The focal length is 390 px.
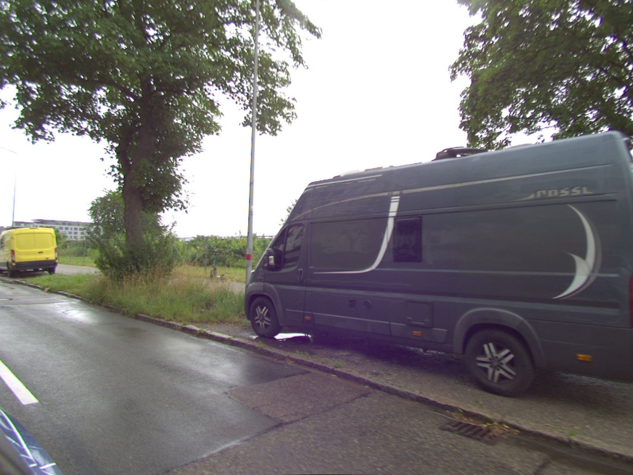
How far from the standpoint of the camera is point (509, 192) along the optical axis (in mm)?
4191

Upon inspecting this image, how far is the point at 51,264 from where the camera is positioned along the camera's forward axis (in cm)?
2150

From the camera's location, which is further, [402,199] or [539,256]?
[402,199]

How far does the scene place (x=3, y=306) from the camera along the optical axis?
972 cm

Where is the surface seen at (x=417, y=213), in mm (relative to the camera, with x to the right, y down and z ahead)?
(1267, -298, 4923)

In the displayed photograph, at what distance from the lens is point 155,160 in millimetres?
13345

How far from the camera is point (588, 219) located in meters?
3.74

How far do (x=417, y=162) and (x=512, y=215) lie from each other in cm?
147

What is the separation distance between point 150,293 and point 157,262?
4.86ft

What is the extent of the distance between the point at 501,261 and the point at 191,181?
10755mm

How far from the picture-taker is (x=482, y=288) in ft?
14.1

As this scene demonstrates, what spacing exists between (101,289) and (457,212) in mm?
10181

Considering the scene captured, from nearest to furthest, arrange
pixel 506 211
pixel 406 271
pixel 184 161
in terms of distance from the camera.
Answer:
pixel 506 211 → pixel 406 271 → pixel 184 161

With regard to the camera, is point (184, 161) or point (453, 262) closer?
point (453, 262)

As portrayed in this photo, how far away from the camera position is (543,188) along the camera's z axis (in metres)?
3.96

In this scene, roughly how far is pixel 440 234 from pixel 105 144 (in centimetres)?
1289

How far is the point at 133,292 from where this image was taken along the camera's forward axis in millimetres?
10240

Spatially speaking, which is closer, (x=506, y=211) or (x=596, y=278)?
(x=596, y=278)

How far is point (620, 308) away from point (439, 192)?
2.10 meters

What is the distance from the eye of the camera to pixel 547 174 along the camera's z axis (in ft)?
13.0

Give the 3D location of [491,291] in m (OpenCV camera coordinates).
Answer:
(1.89, 0.58, 4.23)

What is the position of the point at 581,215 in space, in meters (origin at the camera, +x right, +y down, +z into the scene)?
(2.60, -0.21, 3.79)

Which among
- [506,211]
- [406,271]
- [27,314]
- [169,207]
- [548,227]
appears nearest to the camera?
[548,227]
